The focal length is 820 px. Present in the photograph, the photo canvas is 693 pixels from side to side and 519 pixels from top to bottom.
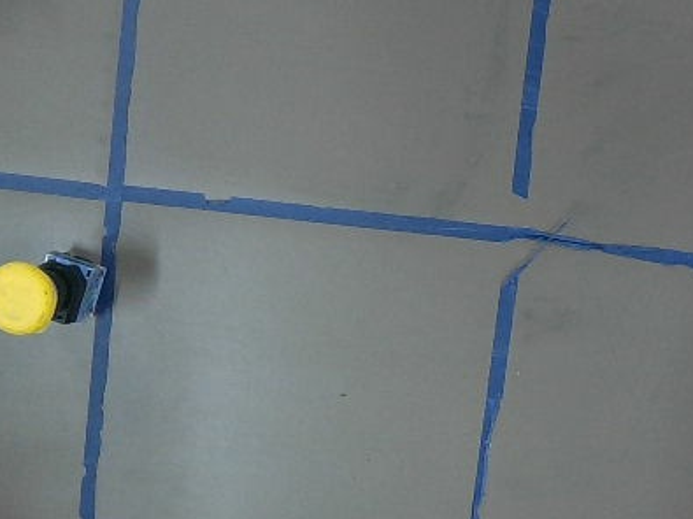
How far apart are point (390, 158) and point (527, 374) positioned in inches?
6.12

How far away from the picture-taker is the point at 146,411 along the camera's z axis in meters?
0.512

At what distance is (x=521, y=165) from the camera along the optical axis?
1.587 ft

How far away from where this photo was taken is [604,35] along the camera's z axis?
476 mm

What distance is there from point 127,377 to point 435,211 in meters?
0.216

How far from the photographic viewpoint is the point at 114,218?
0.508 m

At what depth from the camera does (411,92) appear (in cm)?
48.8

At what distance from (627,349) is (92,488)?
34.2 centimetres

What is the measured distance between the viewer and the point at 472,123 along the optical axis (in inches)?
19.10

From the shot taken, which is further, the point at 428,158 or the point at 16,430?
the point at 16,430

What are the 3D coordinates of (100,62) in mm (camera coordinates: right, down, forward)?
(-146, -118, 503)

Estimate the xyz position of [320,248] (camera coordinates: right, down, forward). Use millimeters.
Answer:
(-16, -7, 497)

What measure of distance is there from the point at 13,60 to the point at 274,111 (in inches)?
6.29

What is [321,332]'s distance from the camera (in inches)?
19.68

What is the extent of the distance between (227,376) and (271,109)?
0.164m

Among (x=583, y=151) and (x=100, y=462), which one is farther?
(x=100, y=462)

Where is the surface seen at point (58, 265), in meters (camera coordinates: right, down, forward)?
(-0.164, 0.004, 0.479)

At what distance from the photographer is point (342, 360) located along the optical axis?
0.500 meters

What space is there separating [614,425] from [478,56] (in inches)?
9.38

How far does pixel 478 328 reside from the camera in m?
0.491
